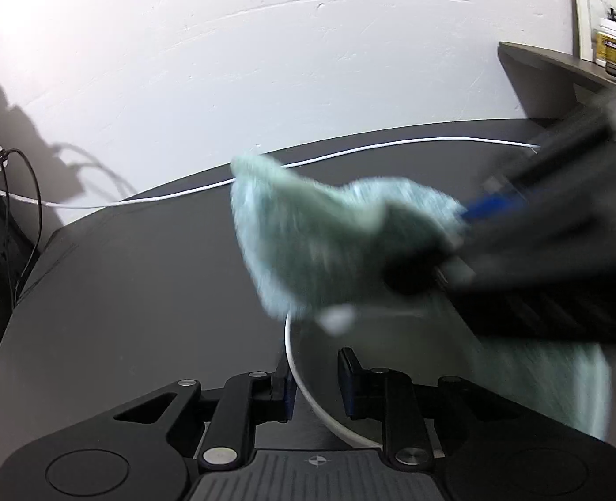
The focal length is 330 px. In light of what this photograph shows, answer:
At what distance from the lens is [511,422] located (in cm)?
6.1

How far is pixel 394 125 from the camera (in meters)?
0.446

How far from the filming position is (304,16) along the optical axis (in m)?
0.342

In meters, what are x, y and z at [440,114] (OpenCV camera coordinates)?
(0.194, -0.206, 0.433)

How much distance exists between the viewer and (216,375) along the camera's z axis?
7.81 inches

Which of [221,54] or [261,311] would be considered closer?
[261,311]

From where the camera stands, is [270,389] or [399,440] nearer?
[399,440]

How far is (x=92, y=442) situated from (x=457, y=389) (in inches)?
3.82

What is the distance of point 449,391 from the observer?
82 millimetres

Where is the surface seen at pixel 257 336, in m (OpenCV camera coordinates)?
(-0.035, 0.058, 0.218)

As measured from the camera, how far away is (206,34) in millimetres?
345

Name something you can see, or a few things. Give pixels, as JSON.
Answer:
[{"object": "table", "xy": [137, 288]}, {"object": "white cable", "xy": [358, 149]}, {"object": "white bowl", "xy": [309, 395]}]

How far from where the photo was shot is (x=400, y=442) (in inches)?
2.41

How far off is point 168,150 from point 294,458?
1.543ft

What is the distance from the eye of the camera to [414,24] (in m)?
0.345

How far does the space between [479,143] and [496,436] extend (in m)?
0.428

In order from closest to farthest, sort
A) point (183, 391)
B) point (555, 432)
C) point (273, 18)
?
point (555, 432)
point (183, 391)
point (273, 18)
